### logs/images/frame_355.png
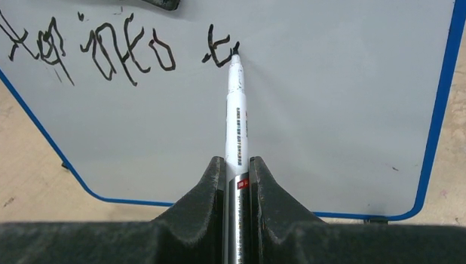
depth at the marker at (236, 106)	15.0 cm
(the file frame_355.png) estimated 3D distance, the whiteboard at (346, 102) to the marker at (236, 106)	7.6 cm
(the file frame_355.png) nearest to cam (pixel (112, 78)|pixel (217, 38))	pixel (217, 38)
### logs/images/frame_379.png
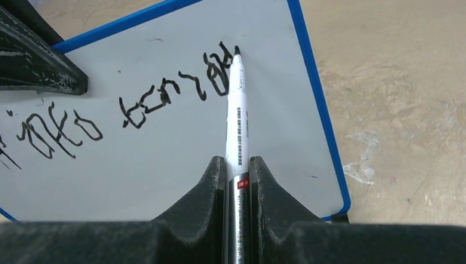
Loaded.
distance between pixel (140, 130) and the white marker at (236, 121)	9.8 cm
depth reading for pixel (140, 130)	22.5 cm
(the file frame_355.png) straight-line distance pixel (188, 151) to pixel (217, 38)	8.9 cm
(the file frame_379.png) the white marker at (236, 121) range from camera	15.0 cm
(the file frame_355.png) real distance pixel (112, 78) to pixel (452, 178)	27.9 cm
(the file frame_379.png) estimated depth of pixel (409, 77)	34.6 cm
